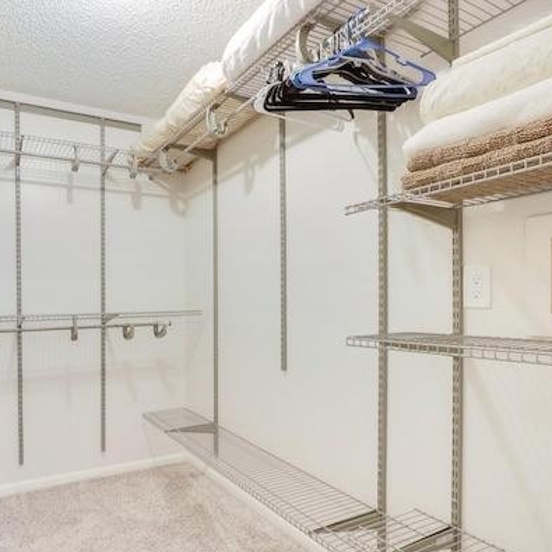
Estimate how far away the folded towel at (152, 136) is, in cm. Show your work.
Opposite edges: (163, 118), (136, 153)
Actual size ≈ 23.9 cm
Size in pixels = sqrt((163 - 136)^2 + (153 - 118)^2) = 44 px
Focal length ≈ 430 px
Depth = focal length * actual size / size in pixels = 430 * 23.9 / 44 = 233.6 cm
